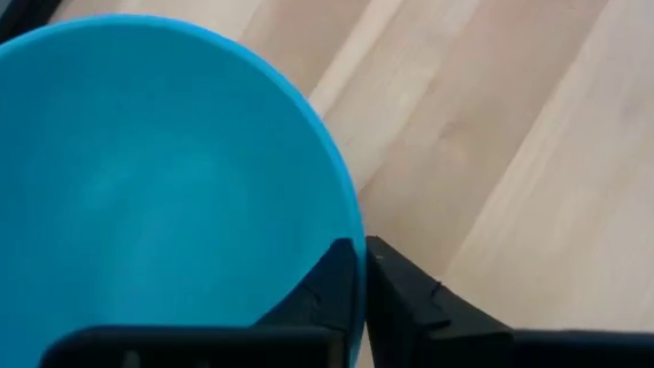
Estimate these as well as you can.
**Is a teal bowl visible? (yes/no)**
yes

